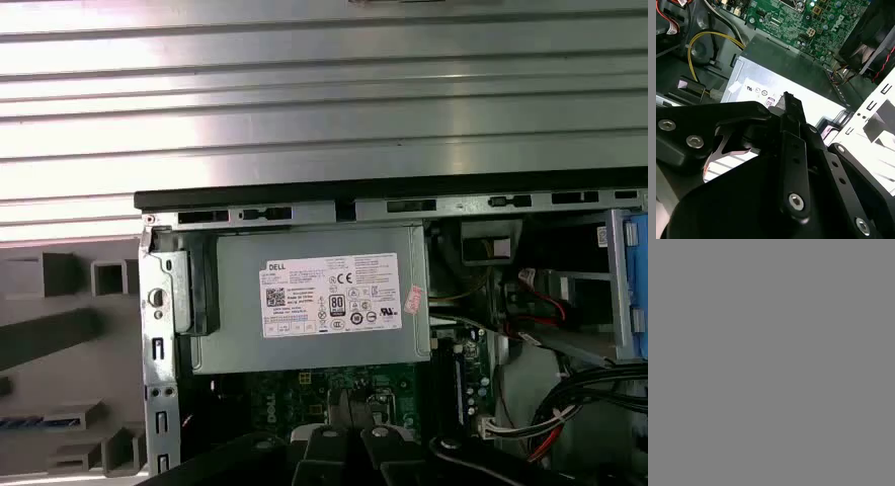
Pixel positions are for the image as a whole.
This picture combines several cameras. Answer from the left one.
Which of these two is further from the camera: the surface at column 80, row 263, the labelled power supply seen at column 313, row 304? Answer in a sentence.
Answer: Of the pair the surface at column 80, row 263 and the labelled power supply seen at column 313, row 304, the one farther out is the surface at column 80, row 263.
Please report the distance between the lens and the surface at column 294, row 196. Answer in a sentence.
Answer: The range from the camera to the surface at column 294, row 196 is 21.3 cm.
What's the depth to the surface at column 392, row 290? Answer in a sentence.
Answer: The distance from the camera to the surface at column 392, row 290 comes out to 22.4 cm.
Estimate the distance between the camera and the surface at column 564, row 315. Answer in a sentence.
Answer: From where the picture was taken, the surface at column 564, row 315 is about 28.8 cm away.
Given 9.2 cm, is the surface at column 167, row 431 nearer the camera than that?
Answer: no
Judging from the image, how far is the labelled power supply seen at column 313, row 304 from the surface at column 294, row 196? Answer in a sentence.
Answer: The surface at column 294, row 196 lies at a distance from the labelled power supply seen at column 313, row 304 of about 6.0 cm.
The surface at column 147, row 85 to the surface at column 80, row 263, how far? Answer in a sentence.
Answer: Between the surface at column 147, row 85 and the surface at column 80, row 263, the distance is 18.0 cm.
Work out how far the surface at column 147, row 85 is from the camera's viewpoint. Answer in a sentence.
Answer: The depth of the surface at column 147, row 85 is 38.3 cm.
